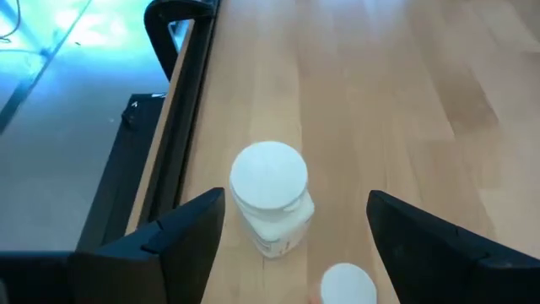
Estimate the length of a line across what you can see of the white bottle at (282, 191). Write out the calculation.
Physical size ≈ 3.8 cm
Endpoints: (240, 211), (307, 180)
Apparent size = sqrt((307 - 240)^2 + (211 - 180)^2) = 74 px
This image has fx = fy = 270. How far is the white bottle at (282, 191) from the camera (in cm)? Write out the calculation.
Depth = focal length * physical size / apparent size = 270 * 3.8 / 74 = 13.9 cm
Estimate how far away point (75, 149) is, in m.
1.290
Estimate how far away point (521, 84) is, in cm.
28.2
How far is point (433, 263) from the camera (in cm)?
6.8
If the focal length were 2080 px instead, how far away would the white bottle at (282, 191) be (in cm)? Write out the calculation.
Depth = focal length * physical size / apparent size = 2080 * 3.8 / 74 = 106.8 cm
